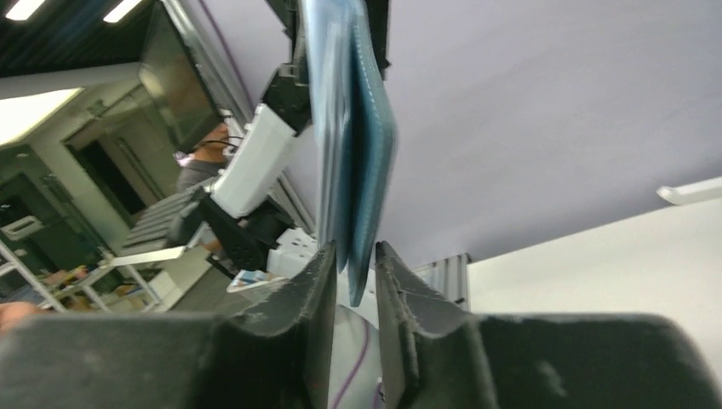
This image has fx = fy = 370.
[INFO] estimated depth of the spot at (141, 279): 429.2 cm
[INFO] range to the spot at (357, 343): 71.7 cm
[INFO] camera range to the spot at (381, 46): 26.2 cm
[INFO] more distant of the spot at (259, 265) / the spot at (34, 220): the spot at (34, 220)
